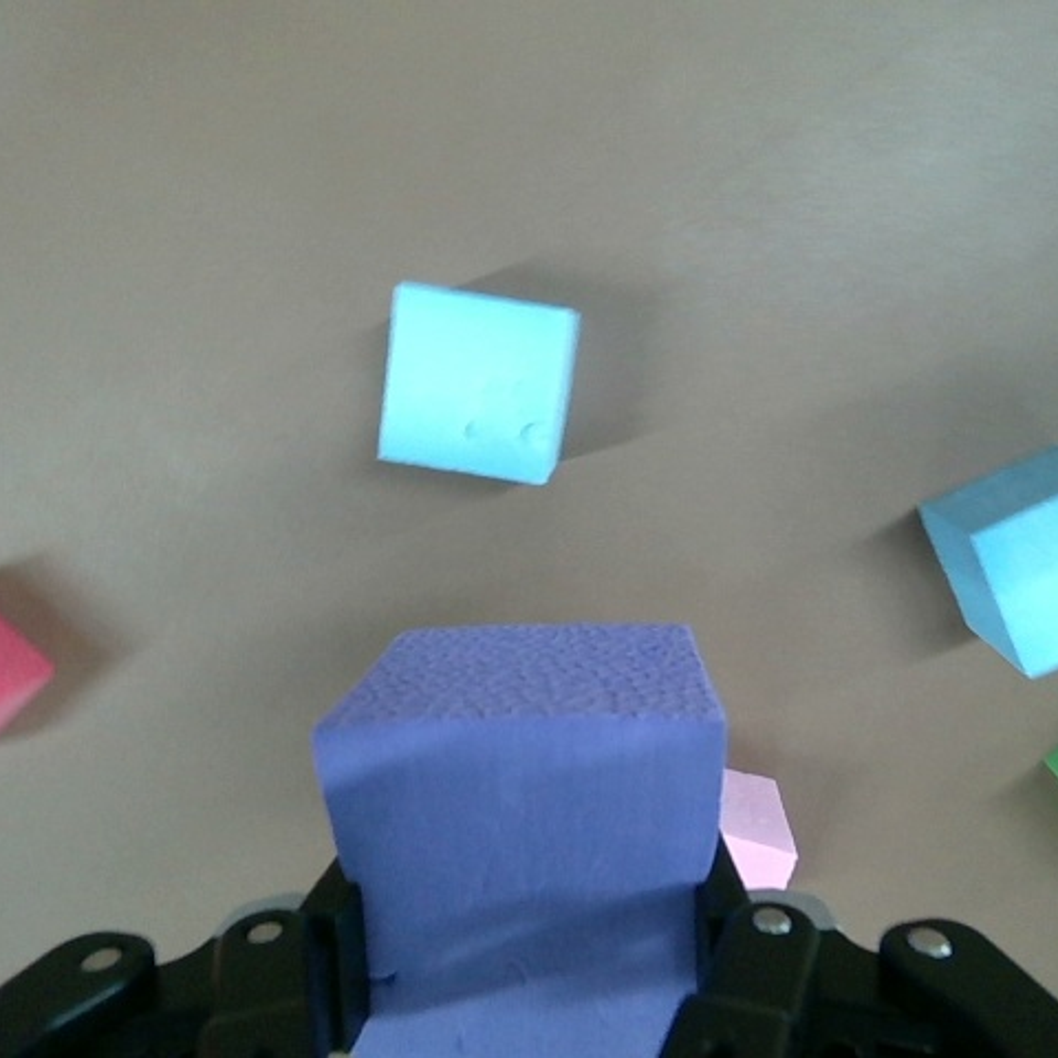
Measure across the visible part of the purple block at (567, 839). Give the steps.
True size ≈ 5.5 cm
Opposite edges: (339, 842), (718, 838)
Size in the image = √((718 − 339)² + (842 − 838)²) = 379 px
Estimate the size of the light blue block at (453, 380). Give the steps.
True size ≈ 6.2 cm
Opposite edges: (389, 370), (567, 399)
Size in the image = √((567 − 389)² + (399 − 370)²) = 180 px
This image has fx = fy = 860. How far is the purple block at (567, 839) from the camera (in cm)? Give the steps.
Depth = focal length × true size ÷ size in the image = 860 × 5.5 ÷ 379 = 12.5 cm
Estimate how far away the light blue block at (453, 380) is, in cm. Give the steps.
Depth = focal length × true size ÷ size in the image = 860 × 6.2 ÷ 180 = 29.6 cm
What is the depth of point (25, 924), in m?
0.416
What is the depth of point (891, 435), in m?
0.349
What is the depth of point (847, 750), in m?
0.380
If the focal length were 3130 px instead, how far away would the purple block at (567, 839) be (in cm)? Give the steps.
Depth = focal length × true size ÷ size in the image = 3130 × 5.5 ÷ 379 = 45.4 cm
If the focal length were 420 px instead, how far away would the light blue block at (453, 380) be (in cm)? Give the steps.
Depth = focal length × true size ÷ size in the image = 420 × 6.2 ÷ 180 = 14.5 cm
